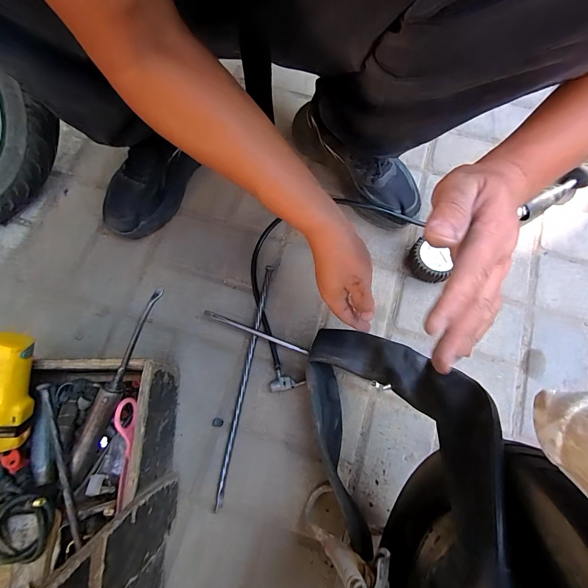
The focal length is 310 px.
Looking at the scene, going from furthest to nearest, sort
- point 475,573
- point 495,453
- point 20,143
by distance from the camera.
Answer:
point 20,143
point 495,453
point 475,573

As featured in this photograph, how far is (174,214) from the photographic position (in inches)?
20.93

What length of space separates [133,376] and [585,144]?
0.51m

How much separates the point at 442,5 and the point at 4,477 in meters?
0.62

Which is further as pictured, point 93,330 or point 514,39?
point 93,330

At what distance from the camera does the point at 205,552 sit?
0.40 m

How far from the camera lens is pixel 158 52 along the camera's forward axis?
243 mm

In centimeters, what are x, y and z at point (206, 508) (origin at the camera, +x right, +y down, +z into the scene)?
(-11.5, 28.2, 41.4)

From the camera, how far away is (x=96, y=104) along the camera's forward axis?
1.122ft

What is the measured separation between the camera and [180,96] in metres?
0.26

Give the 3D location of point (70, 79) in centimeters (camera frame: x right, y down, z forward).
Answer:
(-21.9, -21.1, 31.0)

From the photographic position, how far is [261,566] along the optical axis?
15.73 inches

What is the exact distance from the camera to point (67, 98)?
0.32 meters

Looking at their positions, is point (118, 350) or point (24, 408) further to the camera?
point (118, 350)

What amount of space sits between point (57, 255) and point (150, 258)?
149mm

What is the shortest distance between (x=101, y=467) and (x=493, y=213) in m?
0.49

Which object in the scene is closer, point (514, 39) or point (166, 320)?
point (514, 39)

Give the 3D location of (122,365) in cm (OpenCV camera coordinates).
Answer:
(-20.0, 8.4, 36.7)

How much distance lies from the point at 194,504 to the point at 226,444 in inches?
3.27

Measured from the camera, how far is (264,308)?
48.7 centimetres

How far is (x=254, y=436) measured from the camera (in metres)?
0.44

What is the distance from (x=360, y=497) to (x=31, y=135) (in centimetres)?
67.8

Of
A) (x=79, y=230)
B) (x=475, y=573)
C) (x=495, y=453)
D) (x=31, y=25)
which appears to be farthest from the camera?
(x=79, y=230)
